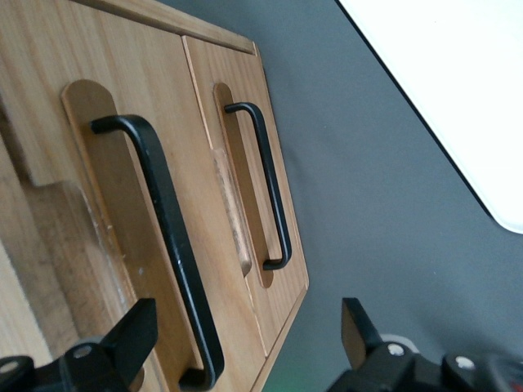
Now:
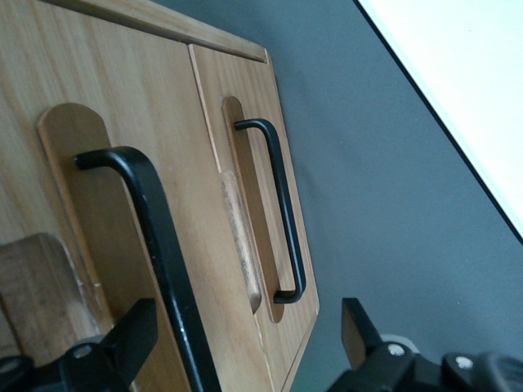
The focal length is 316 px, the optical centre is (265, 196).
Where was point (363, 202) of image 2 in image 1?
[346, 182]
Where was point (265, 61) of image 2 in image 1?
[253, 53]
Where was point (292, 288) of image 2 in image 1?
[280, 256]
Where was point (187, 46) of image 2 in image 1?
[181, 37]
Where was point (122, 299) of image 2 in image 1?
[130, 242]
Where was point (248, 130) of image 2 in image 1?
[237, 114]
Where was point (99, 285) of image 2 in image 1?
[111, 227]
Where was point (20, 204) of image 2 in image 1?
[50, 156]
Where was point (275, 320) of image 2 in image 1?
[265, 285]
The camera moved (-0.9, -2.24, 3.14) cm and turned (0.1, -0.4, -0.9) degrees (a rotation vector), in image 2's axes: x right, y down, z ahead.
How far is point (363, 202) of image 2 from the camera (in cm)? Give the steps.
Match in image 1: (346, 182)
Lens distortion: small
Corrected for the turn = (346, 182) rotated by (-0.1, 0.4, 0.9) degrees = (349, 184)
Disparity in y = 184 − 202 = -18 px
Pixels from centre = 184 − 196 = -12 px
Depth = (focal length × move down − pixels from centre × move ahead) ÷ disparity = (316 × (-2.24) − (-12) × 3.14) ÷ (-18) = (-707.84 − (-37.68)) ÷ (-18) = -670.16 ÷ (-18) = 37.2 cm
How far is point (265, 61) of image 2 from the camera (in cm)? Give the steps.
Match in image 1: (253, 53)
Lens distortion: small
Corrected for the turn = (253, 53) rotated by (-0.1, 0.4, 0.9) degrees = (257, 54)
Disparity in x = 257 − 265 = -8 px, too small to triangulate
Estimated depth ≈ 35.3 cm
